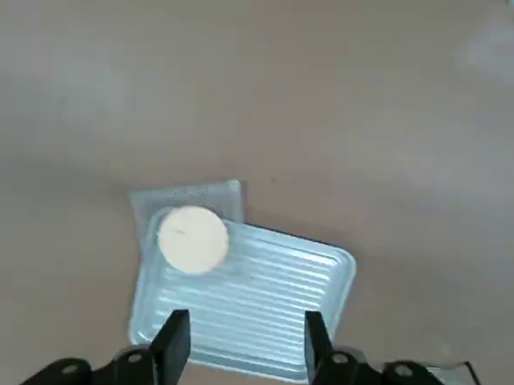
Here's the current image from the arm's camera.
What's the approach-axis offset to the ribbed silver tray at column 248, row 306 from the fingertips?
278 mm
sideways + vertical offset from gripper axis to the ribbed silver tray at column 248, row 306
20 mm left, 105 mm down
